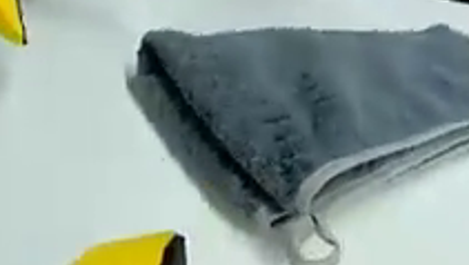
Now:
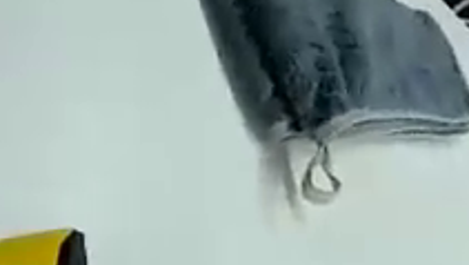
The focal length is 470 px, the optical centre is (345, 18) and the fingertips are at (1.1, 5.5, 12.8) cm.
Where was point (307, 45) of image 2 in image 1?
[261, 123]
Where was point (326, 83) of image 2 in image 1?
[287, 150]
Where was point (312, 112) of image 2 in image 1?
[282, 186]
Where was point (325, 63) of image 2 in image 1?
[285, 131]
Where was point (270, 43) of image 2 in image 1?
[222, 140]
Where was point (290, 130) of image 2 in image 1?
[272, 213]
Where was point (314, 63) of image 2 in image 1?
[272, 137]
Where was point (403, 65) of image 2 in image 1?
[412, 89]
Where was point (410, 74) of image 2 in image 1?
[424, 93]
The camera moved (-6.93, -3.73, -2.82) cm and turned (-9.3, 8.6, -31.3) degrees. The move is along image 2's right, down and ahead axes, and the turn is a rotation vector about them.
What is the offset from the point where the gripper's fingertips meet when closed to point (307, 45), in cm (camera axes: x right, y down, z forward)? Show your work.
Match in image 1: (261, 123)
Lens distortion: small
With the camera's turn undone = (261, 123) rotated by (9.3, -8.6, 31.3) degrees = (167, -28)
Parallax in x = 167 - 307 = -140 px
Pixels from centre = 167 - 345 = -178 px
Depth = (focal length · move right - pixels from centre · move ahead) / parallax = (470 · (-6.93) - (-178) · (-2.82)) / (-140) = (-3257.1 - 501.96) / (-140) = -3759.06 / (-140) = 26.9 cm
Right of the camera = (x - centre x) · depth / focal length = (307 - 345) · 26.9 / 470 = -2.2 cm
Down from the camera = (y - centre y) · depth / focal length = (45 - 18) · 26.9 / 470 = 1.5 cm
Offset = (right, down, depth) - fingertips = (-2.2, 1.5, 26.9) - (1.1, 5.5, 12.8) = (-3.3, -4.0, 14.1) cm
Is that point where the fingertips would close? no
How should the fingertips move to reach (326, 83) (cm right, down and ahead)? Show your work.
Match in image 1: (287, 150)
Lens distortion: small
With the camera's turn undone = (287, 150) rotated by (9.3, -8.6, 31.3) degrees = (178, 9)
Parallax in x = 178 - 326 = -148 px
Pixels from centre = 178 - 345 = -167 px
Depth = (focal length · move right - pixels from centre · move ahead) / parallax = (470 · (-6.93) - (-167) · (-2.82)) / (-148) = (-3257.1 - 470.94) / (-148) = -3728.04 / (-148) = 25.2 cm
Right of the camera = (x - centre x) · depth / focal length = (326 - 345) · 25.2 / 470 = -1.0 cm
Down from the camera = (y - centre y) · depth / focal length = (83 - 18) · 25.2 / 470 = 3.5 cm
Offset = (right, down, depth) - fingertips = (-1.0, 3.5, 25.2) - (1.1, 5.5, 12.8) = (-2.1, -2.0, 12.4) cm
Is that point where the fingertips would close? no
